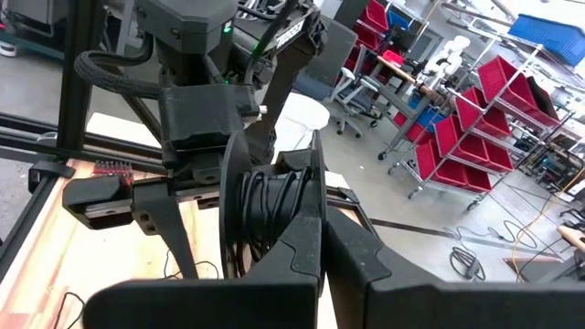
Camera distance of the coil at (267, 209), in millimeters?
118 millimeters
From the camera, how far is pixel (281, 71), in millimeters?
555 millimeters
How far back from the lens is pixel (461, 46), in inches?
119.8 inches
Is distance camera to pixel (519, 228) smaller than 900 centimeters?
yep
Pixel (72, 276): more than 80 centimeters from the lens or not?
nope
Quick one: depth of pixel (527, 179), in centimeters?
501.2 centimeters
